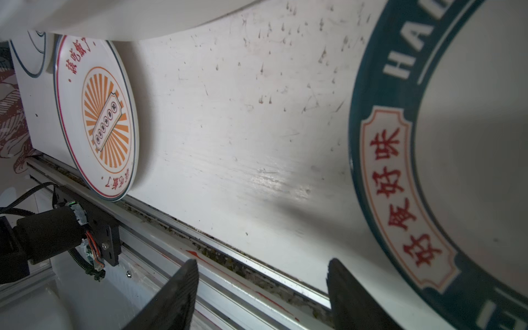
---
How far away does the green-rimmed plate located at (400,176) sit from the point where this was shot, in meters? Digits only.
0.085
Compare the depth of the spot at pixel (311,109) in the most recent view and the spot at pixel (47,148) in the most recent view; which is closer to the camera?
spot at pixel (311,109) in the most recent view
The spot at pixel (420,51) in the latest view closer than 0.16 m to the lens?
yes
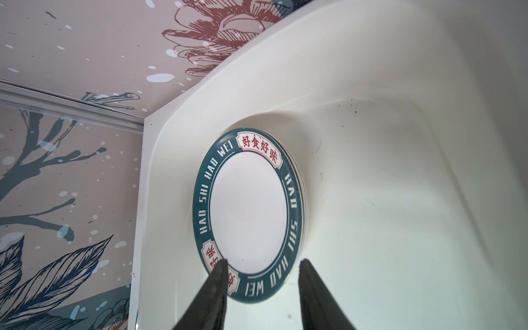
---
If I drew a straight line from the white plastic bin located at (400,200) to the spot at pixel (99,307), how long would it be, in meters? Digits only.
0.738
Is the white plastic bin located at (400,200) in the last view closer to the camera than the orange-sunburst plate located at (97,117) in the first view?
yes
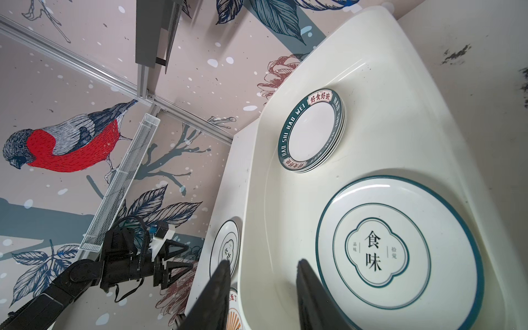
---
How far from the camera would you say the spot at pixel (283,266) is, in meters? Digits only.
0.361
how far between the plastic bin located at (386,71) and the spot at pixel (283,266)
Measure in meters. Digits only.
0.389
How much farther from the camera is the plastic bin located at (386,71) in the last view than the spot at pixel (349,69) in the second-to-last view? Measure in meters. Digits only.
0.190
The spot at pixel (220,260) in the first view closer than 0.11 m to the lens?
no
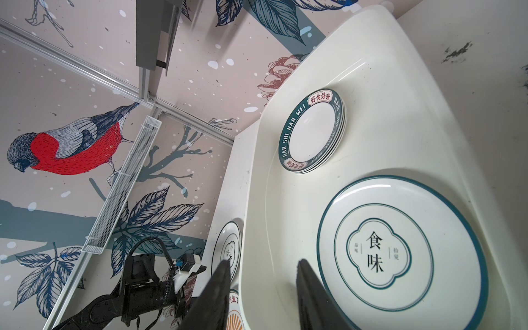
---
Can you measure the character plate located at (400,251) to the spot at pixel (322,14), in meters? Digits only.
0.429
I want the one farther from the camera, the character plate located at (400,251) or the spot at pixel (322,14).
spot at pixel (322,14)
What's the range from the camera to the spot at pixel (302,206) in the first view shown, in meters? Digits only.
0.120
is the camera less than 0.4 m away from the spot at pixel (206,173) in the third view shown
no
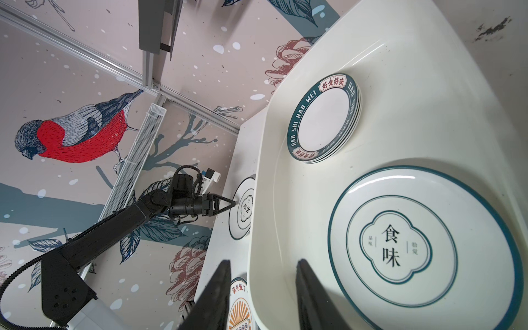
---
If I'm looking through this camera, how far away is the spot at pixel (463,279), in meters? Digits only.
0.171
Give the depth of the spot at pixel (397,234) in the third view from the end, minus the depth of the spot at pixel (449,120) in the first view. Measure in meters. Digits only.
0.151
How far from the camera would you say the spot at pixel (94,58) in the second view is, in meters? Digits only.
0.336
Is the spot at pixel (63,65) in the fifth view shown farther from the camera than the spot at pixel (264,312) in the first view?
yes
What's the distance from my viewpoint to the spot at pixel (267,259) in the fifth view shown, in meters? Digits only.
0.340
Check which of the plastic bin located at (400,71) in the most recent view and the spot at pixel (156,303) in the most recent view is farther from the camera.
spot at pixel (156,303) in the most recent view
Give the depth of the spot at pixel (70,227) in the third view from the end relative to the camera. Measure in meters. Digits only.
0.603
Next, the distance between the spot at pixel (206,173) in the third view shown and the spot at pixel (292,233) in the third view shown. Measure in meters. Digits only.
0.605
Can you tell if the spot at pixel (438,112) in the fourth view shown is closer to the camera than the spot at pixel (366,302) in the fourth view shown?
yes
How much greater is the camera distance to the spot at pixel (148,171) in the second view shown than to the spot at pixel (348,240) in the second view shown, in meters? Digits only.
0.091
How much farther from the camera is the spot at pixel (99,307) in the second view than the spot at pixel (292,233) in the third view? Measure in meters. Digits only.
0.124
